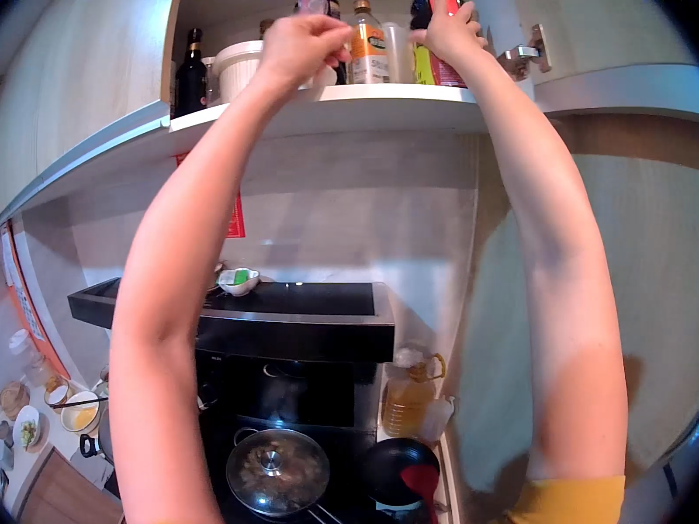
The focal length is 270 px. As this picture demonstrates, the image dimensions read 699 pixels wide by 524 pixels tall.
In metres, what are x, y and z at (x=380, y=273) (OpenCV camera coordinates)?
(0.072, 0.027, 0.620)

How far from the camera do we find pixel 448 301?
0.633 metres

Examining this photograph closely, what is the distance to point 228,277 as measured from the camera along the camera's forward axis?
0.554 metres

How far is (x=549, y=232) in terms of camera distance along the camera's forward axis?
142 millimetres

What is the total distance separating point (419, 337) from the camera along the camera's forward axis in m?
0.666

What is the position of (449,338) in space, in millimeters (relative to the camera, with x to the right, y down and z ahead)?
(271, 206, 670)

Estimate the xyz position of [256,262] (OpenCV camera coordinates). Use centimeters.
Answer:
(-22.6, 0.2, 62.6)

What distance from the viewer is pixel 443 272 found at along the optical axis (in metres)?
0.609

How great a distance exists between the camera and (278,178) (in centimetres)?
54.8

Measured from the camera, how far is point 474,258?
56.5cm

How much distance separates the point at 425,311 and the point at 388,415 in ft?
1.084

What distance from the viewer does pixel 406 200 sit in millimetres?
552

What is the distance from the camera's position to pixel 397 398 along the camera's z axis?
65.0 centimetres

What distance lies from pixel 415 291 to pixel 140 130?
622 millimetres

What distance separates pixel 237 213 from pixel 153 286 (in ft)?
1.592

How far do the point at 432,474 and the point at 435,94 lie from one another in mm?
773

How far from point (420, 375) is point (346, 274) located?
0.303 m
